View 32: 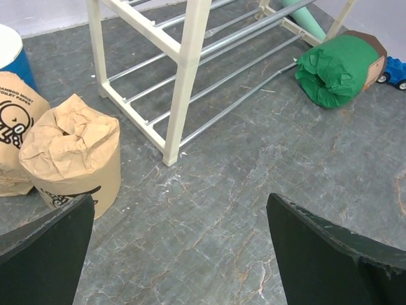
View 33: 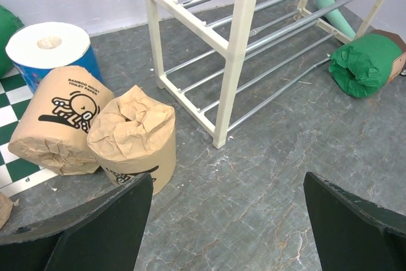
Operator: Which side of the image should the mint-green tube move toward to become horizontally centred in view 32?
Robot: Left
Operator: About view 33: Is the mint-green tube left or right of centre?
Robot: Right
